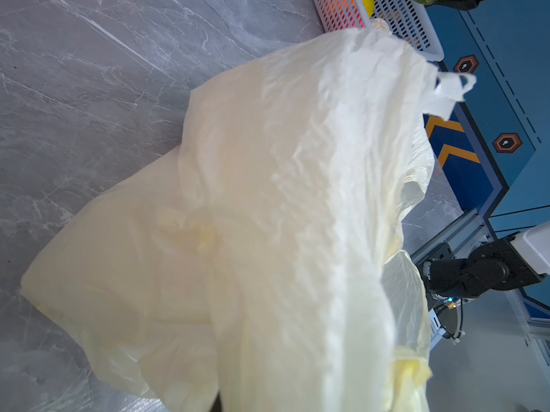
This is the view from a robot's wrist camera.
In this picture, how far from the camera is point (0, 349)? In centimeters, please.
17.5 centimeters

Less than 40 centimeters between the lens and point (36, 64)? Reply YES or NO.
YES

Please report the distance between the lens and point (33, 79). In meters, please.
0.230 meters

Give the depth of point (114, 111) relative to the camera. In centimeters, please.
26.5 centimeters

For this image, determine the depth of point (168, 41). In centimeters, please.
32.8 centimeters

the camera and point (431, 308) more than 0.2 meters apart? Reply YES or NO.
YES

